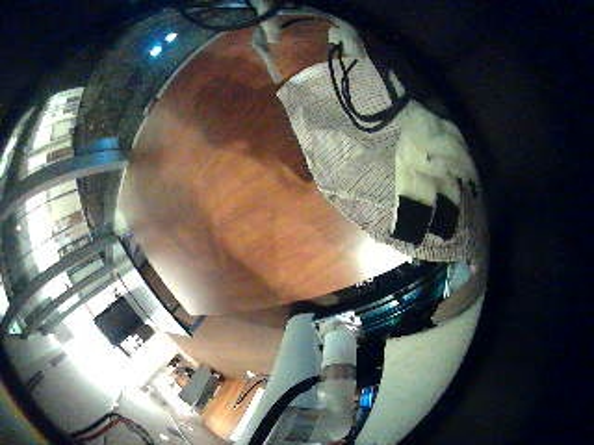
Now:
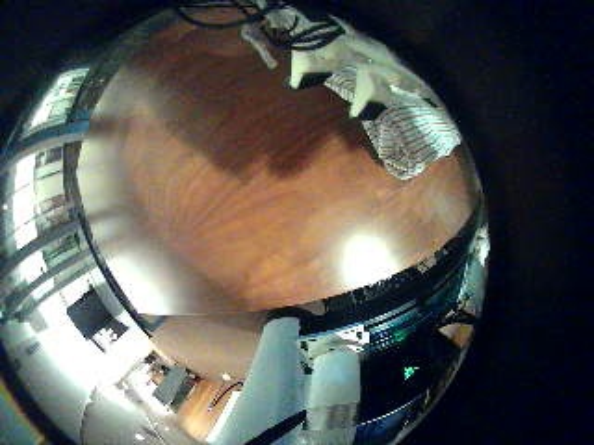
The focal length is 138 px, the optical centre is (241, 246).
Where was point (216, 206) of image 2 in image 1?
[267, 256]
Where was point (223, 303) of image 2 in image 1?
[269, 300]
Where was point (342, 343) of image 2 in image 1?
[342, 324]
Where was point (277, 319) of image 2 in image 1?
[298, 315]
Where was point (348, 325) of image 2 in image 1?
[344, 311]
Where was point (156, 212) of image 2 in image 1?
[229, 254]
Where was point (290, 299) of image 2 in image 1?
[304, 295]
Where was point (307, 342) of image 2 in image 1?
[319, 323]
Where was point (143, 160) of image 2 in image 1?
[217, 225]
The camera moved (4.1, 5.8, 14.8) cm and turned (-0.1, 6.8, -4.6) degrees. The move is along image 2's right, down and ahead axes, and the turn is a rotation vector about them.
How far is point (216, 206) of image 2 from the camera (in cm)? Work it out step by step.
Match in image 1: (267, 256)
Lens distortion: small
Corrected for the turn = (267, 256) rotated by (0.1, -6.8, 4.6) degrees = (249, 257)
Shift in y = 257 - 206 = 51 px
Pixels from centre = 257 - 246 = 11 px
Depth = (focal length × move down - pixels from centre × move ahead) / shift = (138 × 5.8 - 11 × 14.8) / 51 = (800.4 - 162.8) / 51 = 637.6 / 51 = 12.5 cm
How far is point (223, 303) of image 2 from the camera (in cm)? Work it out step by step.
Match in image 1: (269, 300)
Lens distortion: small
Corrected for the turn = (269, 300) rotated by (0.1, -6.8, 4.6) degrees = (248, 300)
Shift in x = 248 - 223 = 25 px
Pixels from centre = 248 - 241 = 7 px
Depth = (focal length × move right - pixels from centre × move ahead) / shift = (138 × 4.1 - 7 × 14.8) / 25 = (565.8 - 103.6) / 25 = 462.2 / 25 = 18.5 cm
